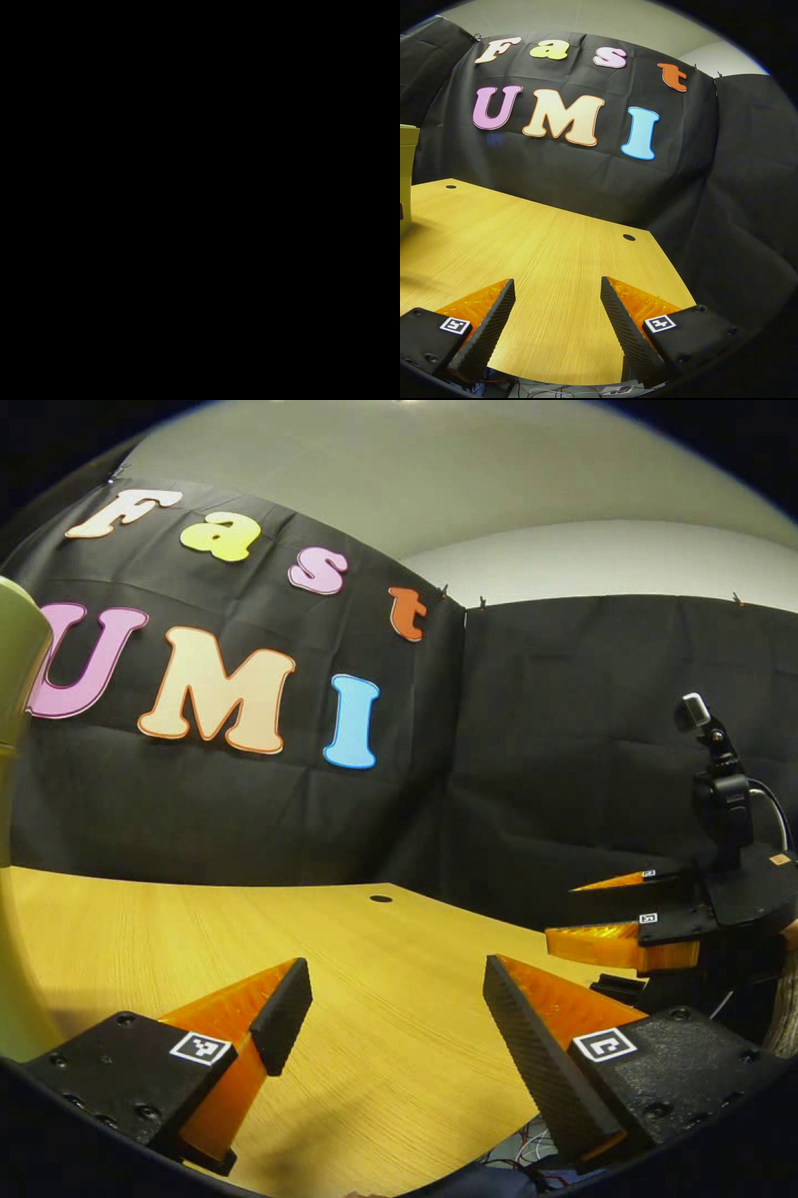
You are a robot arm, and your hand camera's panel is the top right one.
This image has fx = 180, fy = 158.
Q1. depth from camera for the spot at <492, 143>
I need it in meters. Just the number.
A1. 0.80

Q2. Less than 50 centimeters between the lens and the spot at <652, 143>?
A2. nope

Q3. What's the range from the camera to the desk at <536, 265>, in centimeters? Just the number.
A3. 36

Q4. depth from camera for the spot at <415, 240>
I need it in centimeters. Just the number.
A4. 24

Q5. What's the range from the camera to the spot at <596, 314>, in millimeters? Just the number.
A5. 262

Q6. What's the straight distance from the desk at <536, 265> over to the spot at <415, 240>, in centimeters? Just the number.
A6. 31

